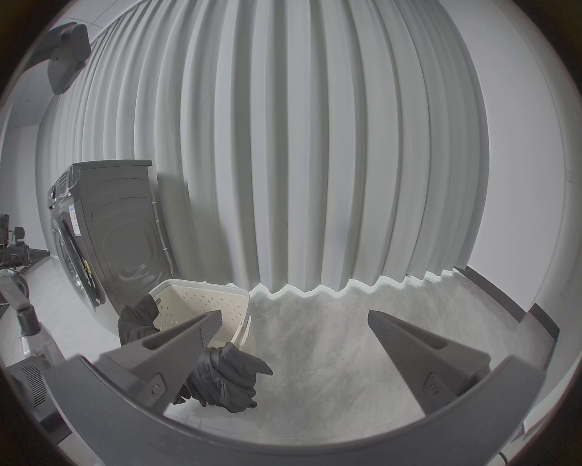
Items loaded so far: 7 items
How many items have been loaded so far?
7 items
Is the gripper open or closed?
The gripper is open.
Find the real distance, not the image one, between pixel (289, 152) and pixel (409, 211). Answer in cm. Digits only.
76.9
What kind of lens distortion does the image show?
Strong fisheye distortion
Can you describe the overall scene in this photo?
A wide fisheye view shows a room with a pale, pleated curtain or wall panel across the back and a light floor. A dark grey front-loading laundry machine stands on the left, near a cream basket with holes in its sides and some dark material at its edge. Two dark gripper jaws reach in from the bottom of the view.
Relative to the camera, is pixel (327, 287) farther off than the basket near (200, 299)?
yes
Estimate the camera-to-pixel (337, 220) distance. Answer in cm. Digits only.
82.0
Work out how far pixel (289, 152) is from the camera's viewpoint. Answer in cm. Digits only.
74.4
